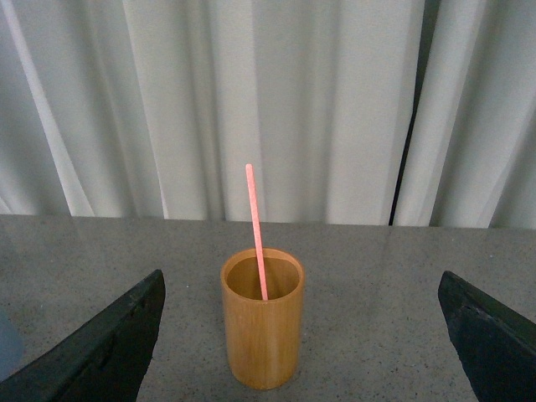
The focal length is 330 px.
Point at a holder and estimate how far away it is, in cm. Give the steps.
Pixel: (261, 327)
Opposite edges: (224, 318), (301, 318)
Size in the image = 301 - 224 = 77 px
True size ≈ 7.4 cm
Distance from the camera = focal length * true size / size in the image = 330 * 7.4 / 77 = 31.7 cm
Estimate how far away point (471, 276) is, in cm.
51.1
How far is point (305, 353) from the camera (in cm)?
39.4
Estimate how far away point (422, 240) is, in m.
0.593
